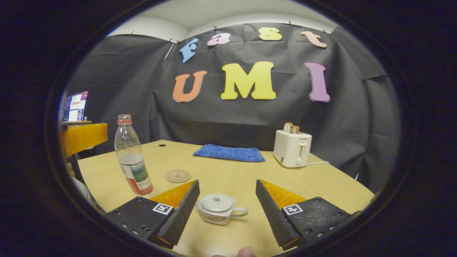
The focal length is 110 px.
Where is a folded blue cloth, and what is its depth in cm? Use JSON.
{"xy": [230, 152], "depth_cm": 58.7}
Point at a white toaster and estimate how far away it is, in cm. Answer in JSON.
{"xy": [292, 148], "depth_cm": 41.4}
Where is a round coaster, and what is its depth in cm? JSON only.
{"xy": [177, 175], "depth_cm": 32.9}
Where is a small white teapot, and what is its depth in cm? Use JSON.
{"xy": [218, 210], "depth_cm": 13.2}
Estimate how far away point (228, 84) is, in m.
0.720
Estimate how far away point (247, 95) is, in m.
0.681
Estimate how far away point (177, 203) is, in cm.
8.0
